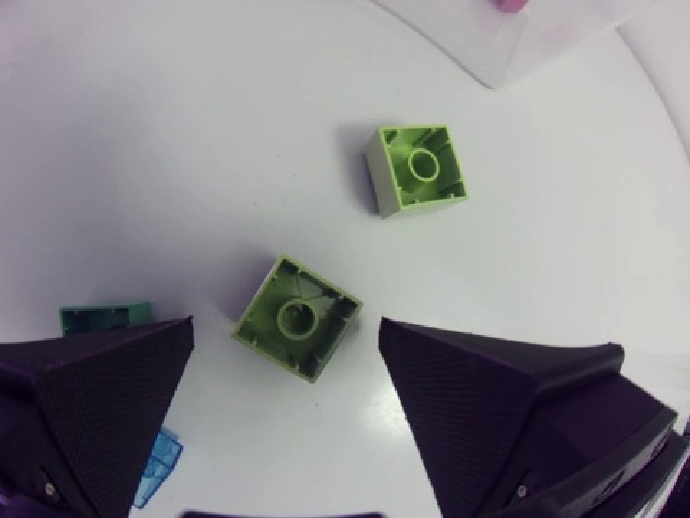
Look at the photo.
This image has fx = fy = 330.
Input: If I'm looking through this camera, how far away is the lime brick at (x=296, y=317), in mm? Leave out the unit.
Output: 107
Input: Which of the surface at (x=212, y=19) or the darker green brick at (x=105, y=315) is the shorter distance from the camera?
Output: darker green brick at (x=105, y=315)
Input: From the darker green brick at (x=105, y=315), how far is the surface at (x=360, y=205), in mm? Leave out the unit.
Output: 106
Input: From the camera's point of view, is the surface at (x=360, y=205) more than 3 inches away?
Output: Yes
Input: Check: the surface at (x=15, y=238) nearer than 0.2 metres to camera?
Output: Yes
